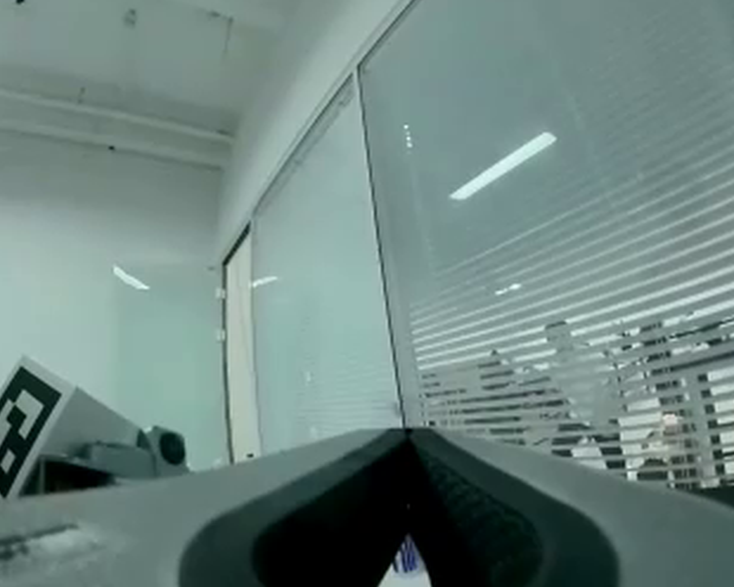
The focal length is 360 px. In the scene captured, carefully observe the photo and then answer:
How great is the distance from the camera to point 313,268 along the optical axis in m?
1.308

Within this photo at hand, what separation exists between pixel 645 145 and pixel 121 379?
290.0 cm

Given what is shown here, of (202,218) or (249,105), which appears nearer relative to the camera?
(249,105)

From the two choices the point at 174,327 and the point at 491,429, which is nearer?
the point at 491,429

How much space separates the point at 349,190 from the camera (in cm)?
112.9

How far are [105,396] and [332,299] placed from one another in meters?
2.038

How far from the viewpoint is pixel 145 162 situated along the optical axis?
2614mm

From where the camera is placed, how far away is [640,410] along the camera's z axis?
17.11 inches

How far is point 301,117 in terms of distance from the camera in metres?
1.465

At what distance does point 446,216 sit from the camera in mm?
774

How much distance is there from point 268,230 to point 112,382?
1.608m

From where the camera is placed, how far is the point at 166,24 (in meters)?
1.700

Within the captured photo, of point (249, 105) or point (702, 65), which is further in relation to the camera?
point (249, 105)

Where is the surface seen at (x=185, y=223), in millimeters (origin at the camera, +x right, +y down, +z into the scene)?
(-1451, -525, 2698)

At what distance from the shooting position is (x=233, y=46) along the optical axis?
76.81 inches

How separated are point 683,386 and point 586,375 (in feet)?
0.495

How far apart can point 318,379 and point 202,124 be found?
94.78 inches

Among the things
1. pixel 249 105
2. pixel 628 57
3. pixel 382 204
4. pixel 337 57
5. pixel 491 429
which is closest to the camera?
pixel 628 57

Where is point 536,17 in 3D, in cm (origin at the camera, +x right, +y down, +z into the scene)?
(33.8, -56.1, 55.1)

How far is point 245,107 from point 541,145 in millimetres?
2499

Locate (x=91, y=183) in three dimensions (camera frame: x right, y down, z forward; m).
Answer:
(-2.161, -0.782, 2.371)

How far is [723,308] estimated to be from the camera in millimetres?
340

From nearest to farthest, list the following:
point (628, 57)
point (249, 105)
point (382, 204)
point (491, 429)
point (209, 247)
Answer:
1. point (628, 57)
2. point (491, 429)
3. point (382, 204)
4. point (249, 105)
5. point (209, 247)
